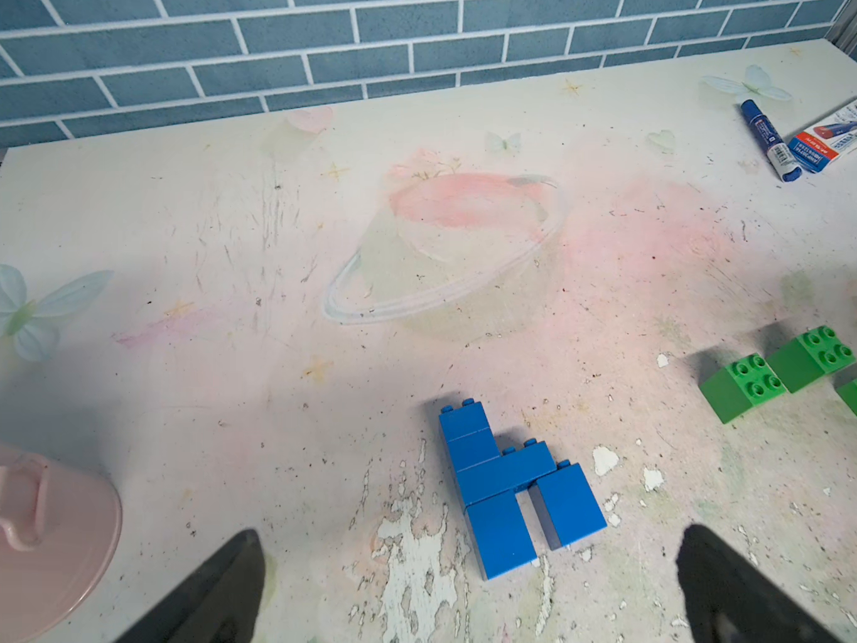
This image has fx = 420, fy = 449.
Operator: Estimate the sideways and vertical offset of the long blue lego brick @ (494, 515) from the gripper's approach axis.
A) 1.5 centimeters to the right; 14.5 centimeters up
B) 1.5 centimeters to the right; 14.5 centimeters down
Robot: B) 1.5 centimeters to the right; 14.5 centimeters down
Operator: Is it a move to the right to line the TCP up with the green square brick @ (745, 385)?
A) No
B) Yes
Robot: B) Yes
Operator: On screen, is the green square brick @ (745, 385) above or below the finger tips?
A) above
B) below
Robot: A) above
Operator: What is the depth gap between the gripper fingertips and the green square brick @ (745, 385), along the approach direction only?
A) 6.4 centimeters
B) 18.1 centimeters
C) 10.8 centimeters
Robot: B) 18.1 centimeters
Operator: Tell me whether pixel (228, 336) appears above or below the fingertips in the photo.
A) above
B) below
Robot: A) above
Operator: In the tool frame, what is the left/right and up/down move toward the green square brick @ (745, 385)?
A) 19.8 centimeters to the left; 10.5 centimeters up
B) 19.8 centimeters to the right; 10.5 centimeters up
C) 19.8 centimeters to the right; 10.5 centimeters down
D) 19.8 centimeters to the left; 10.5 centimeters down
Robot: C) 19.8 centimeters to the right; 10.5 centimeters down
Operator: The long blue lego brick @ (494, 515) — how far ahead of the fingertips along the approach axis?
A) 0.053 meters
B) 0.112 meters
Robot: B) 0.112 meters
